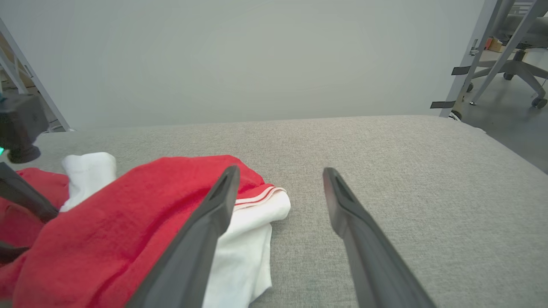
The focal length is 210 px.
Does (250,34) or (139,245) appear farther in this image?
(250,34)

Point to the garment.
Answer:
[107, 223]

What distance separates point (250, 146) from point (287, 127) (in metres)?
0.09

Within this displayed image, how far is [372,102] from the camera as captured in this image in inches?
22.97

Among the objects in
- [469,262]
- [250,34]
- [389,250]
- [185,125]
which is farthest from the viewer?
[250,34]

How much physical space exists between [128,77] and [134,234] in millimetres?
602

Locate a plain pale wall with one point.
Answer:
(257, 56)

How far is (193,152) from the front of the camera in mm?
298

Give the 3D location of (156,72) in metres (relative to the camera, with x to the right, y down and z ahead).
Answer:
(-0.315, -0.220, 0.564)

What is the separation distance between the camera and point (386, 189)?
22.1cm

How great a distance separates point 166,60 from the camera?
1.784ft

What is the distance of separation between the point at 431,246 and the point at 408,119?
26.8 centimetres

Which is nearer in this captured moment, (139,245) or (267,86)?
(139,245)

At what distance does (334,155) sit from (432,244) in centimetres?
13.8

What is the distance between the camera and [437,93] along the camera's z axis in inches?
22.01

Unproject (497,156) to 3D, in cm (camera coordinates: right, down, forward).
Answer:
(29.8, 0.4, 26.7)

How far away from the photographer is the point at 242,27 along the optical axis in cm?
48.8

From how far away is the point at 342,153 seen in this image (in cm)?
27.8

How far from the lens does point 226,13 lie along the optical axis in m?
0.47
